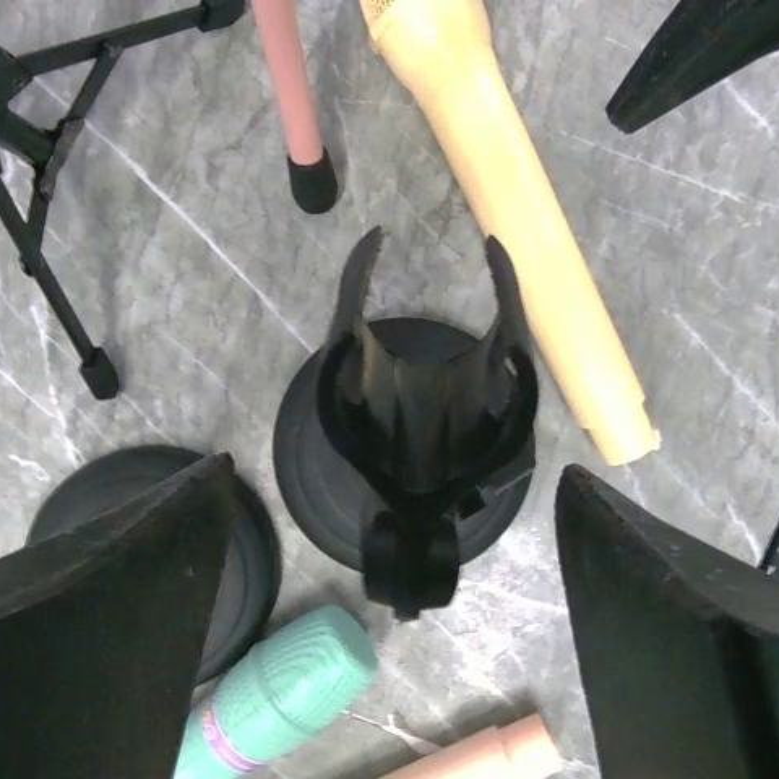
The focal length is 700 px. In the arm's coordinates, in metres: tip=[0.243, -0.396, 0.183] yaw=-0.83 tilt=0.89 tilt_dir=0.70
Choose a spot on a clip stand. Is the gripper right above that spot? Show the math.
Clip stand: at (426, 426)
Spot straight below the gripper: (393, 475)
Error right in the picture ≈ 0.007 m
Error up in the picture ≈ 0.011 m
Picture right, in the arm's axes = (cos(yaw), sin(yaw)) = (cos(-0.83), sin(-0.83)) = (0.675, -0.738)
Picture up, in the arm's axes = (-sin(yaw), cos(yaw)) = (0.738, 0.675)
Move = error right × picture right + error up × picture up = 0.007 × (0.675, -0.738) + 0.011 × (0.738, 0.675) = (0.013, 0.002) m
Goal = tip + move = (0.243, -0.396) + (0.013, 0.002) = (0.256, -0.394) m
Length of the move = √(0.013² + 0.002²) = 0.013 m
Lined up (within 0.02 m)? 0.013 < 0.02, so yes
